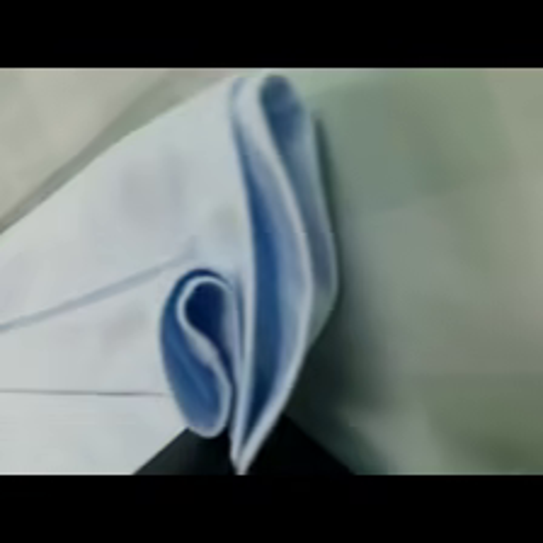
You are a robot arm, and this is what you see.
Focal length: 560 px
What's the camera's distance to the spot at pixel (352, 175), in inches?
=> 5.0 in
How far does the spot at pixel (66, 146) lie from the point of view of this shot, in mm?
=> 209 mm
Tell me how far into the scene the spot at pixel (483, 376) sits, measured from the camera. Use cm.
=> 12.6 cm
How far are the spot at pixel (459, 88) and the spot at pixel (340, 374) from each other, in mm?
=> 79 mm
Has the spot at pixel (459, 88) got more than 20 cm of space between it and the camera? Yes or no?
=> no
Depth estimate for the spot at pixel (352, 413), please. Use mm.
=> 157 mm
